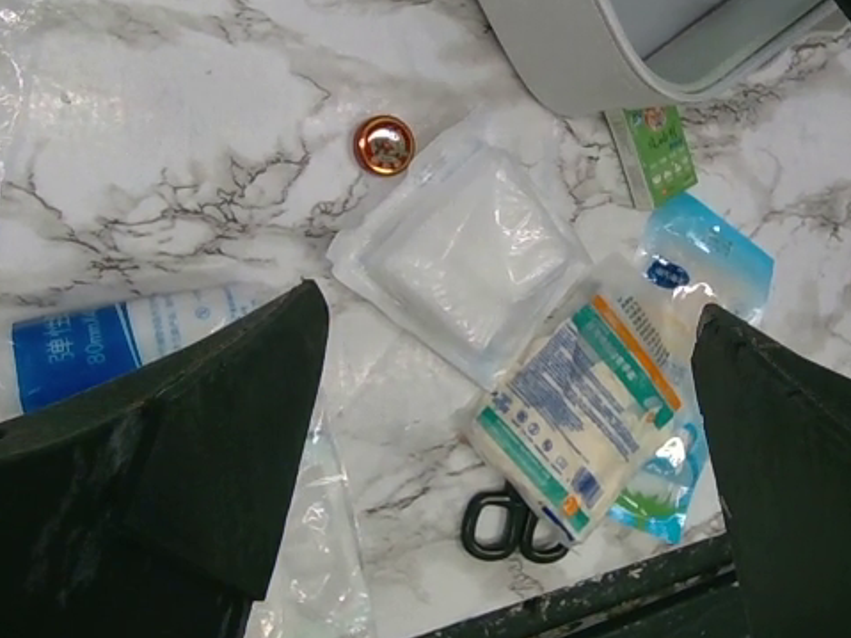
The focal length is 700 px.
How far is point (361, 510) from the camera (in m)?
0.31
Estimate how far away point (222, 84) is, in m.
0.27
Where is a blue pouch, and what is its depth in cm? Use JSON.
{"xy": [711, 256], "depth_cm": 39.6}
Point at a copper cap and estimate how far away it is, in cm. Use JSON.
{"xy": [382, 143], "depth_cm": 29.5}
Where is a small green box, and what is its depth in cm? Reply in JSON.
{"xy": [654, 150], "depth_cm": 36.0}
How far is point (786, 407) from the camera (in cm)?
9.3
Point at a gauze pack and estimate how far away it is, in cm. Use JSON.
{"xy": [462, 251], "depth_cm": 30.1}
